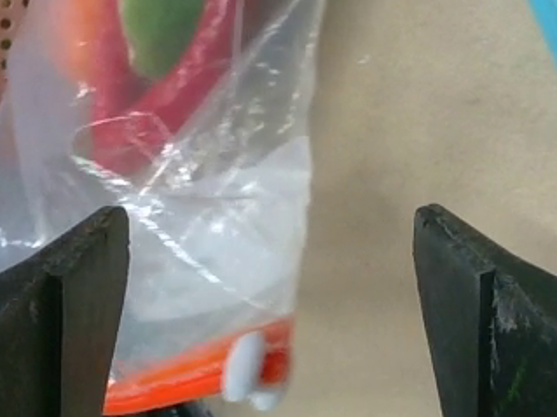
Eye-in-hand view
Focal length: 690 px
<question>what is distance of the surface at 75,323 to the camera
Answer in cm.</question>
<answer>Estimated at 11.0 cm.</answer>
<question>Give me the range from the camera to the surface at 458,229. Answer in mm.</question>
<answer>126 mm, roughly.</answer>
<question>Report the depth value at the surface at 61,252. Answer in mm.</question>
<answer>Depth: 114 mm.</answer>
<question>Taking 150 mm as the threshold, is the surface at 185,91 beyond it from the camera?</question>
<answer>yes</answer>
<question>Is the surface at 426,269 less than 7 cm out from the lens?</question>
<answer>no</answer>
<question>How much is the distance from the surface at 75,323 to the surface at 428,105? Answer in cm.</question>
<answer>Around 14.0 cm, point to point.</answer>
